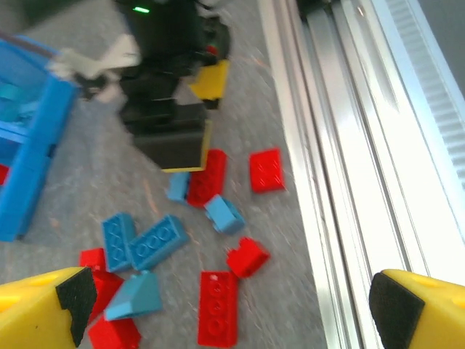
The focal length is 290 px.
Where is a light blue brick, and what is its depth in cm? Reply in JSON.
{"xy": [167, 235], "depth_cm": 30.9}
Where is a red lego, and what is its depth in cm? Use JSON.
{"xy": [219, 285], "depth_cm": 26.8}
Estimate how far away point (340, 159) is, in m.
0.284
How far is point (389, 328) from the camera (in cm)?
8.3
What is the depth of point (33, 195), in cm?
43.9
